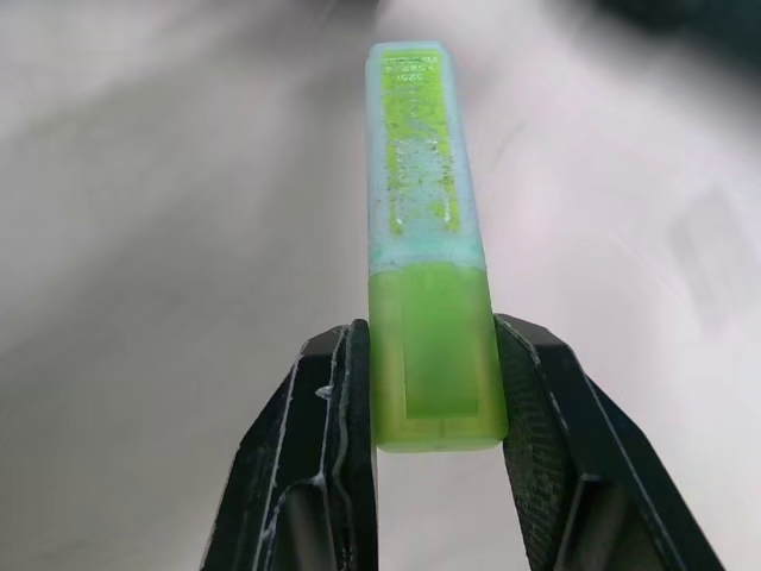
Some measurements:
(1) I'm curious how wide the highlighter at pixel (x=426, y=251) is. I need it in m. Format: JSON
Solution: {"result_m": 0.023}
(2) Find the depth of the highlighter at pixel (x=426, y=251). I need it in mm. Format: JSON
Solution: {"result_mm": 94}
